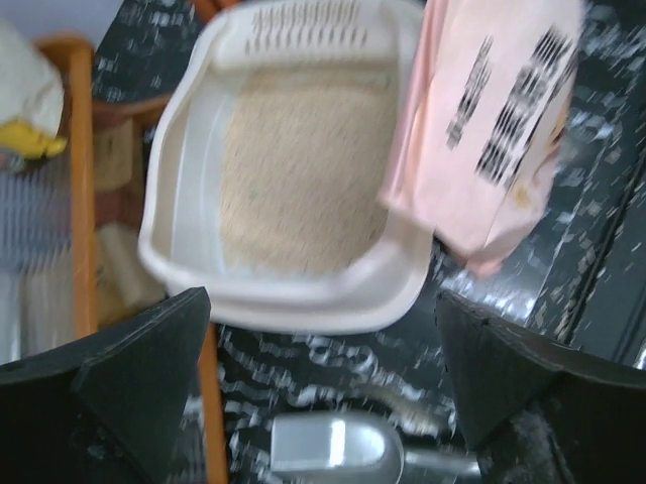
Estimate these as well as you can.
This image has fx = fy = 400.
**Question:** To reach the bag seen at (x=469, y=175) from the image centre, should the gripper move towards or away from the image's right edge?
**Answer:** towards

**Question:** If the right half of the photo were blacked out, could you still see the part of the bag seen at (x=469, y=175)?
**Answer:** no

